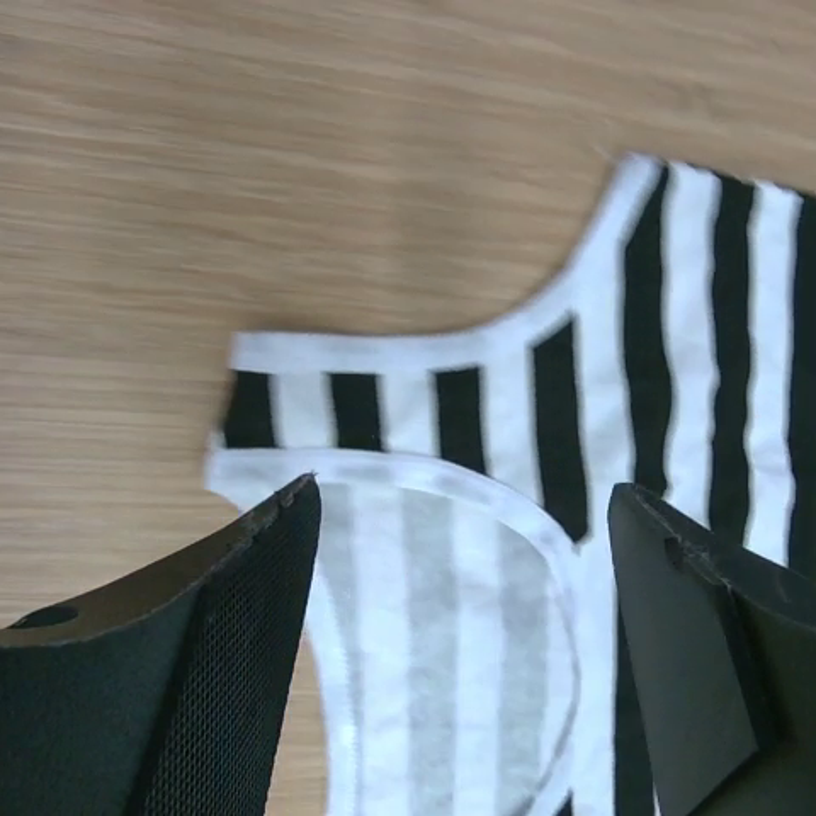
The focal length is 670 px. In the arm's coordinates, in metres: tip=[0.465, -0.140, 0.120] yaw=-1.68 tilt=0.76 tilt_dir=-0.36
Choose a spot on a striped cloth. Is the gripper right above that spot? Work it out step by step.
Striped cloth: at (798, 364)
Going straight down, the gripper lands at: (408, 420)
Error right in the picture: about 0.167 m
Error up in the picture: about 0.018 m
Picture right, in the arm's axes = (cos(yaw), sin(yaw)) = (cos(-1.68), sin(-1.68)) = (-0.109, -0.994)
Picture up, in the arm's axes = (-sin(yaw), cos(yaw)) = (0.994, -0.109)
Move = error right * picture right + error up * picture up = 0.167 * (-0.109, -0.994) + 0.018 * (0.994, -0.109) = (0.000, -0.168) m
New position = tip + move = (0.465, -0.140) + (0.000, -0.168) = (0.465, -0.308) m
Length of the move = sqrt(0.000^2 + (-0.168)^2) = 0.168 m
Lined up (within 0.02 m)? 0.168 >= 0.02, so no
